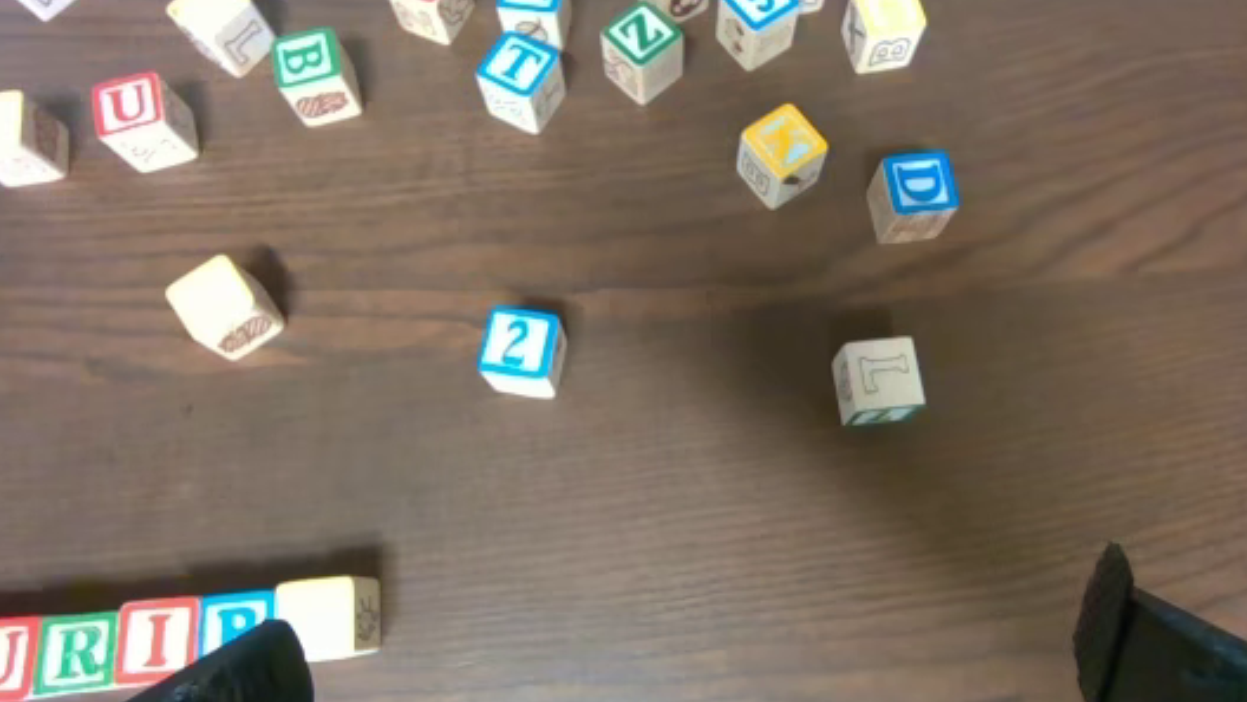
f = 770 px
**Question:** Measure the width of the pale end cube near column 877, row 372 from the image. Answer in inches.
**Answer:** It measures about 1.3 inches.

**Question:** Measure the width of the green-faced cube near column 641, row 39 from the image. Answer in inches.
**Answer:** It measures about 1.6 inches.

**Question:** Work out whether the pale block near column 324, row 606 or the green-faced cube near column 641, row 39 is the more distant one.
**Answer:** That's the green-faced cube.

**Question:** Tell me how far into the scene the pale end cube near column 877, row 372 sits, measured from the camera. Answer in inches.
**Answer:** The depth is 12.7 inches.

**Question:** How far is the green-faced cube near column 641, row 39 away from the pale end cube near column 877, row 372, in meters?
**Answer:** Roughly 0.196 meters.

